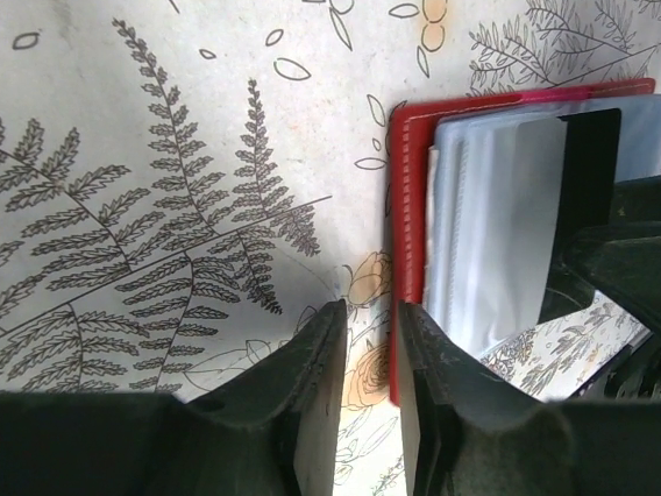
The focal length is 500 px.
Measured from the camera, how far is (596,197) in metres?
0.184

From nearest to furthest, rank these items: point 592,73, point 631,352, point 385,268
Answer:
point 385,268 < point 592,73 < point 631,352

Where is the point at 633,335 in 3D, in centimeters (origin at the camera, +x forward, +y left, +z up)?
(34.0, -21.9, -6.4)

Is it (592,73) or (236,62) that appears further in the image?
(592,73)

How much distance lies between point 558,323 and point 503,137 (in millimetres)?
138

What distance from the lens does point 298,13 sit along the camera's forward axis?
4.45 inches

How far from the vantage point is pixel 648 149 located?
0.712 ft

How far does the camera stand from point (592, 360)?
30.6 centimetres

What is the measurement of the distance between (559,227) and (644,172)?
76 mm

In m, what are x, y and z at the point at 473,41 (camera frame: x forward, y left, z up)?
(0.147, -0.043, 0.062)

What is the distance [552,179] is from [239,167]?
114 millimetres

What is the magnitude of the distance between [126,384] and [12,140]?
0.059 meters

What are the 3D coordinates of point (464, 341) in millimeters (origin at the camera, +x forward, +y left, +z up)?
(184, -51, -35)

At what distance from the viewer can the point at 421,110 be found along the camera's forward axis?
141mm

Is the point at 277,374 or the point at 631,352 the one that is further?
the point at 631,352

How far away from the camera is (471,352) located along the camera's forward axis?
18.8 cm

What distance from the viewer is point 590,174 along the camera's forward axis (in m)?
0.179

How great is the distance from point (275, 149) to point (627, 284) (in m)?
0.119

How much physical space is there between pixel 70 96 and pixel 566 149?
151 mm

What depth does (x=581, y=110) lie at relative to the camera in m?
0.181

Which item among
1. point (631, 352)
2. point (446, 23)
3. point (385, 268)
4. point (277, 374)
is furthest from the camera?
point (631, 352)

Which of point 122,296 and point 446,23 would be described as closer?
point 122,296

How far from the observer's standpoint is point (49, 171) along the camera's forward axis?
9.6cm
